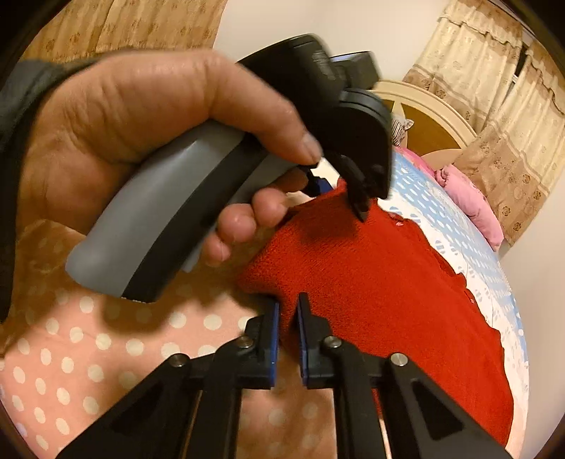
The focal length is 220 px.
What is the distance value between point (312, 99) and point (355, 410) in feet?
0.36

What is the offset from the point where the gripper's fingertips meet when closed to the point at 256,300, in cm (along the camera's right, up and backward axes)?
(-1.8, 0.1, -0.1)

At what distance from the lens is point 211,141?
0.245 ft

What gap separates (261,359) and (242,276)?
0.190 ft

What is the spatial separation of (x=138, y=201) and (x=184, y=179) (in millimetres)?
19

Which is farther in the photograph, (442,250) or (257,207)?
(442,250)

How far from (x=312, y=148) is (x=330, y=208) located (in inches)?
3.26

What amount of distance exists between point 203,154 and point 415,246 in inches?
10.82

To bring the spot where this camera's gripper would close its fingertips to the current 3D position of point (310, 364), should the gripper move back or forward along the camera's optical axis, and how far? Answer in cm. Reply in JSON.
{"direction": "back", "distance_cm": 5.9}

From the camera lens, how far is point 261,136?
3.24 inches

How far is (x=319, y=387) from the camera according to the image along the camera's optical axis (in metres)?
0.07

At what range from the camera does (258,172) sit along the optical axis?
0.326 feet

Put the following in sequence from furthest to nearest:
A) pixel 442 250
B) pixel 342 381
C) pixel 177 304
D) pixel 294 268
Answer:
pixel 442 250 > pixel 294 268 > pixel 177 304 > pixel 342 381

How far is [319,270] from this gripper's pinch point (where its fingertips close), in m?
0.03

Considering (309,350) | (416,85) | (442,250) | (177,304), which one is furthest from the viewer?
(416,85)

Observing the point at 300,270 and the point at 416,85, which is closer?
the point at 300,270

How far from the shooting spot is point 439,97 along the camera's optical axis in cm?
103.3

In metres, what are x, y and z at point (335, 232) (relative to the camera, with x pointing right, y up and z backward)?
(0.039, 0.008, -0.161)

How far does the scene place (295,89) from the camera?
0.232 ft

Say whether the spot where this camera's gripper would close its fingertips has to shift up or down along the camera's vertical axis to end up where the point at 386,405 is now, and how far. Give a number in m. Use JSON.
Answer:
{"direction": "down", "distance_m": 0.020}

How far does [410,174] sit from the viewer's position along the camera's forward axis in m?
0.67

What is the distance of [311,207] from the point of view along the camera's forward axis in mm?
161

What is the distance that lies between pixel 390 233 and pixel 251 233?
0.637 feet

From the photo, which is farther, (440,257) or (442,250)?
(442,250)

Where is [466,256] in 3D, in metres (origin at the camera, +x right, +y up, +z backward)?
(0.463, -0.034, -0.406)

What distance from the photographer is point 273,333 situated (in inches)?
3.42

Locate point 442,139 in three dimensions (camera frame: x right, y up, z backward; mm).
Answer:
(1170, 759, -1147)
